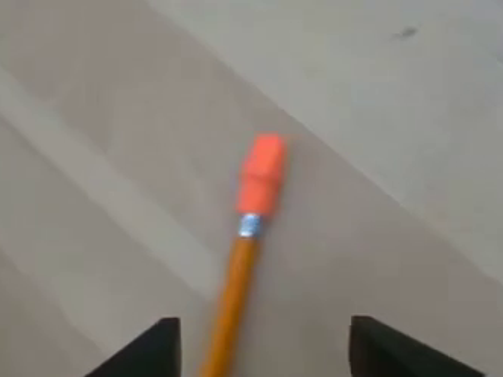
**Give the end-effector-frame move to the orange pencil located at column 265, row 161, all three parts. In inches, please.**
0.0 inches to the left, then 1.2 inches up, then 2.1 inches forward.

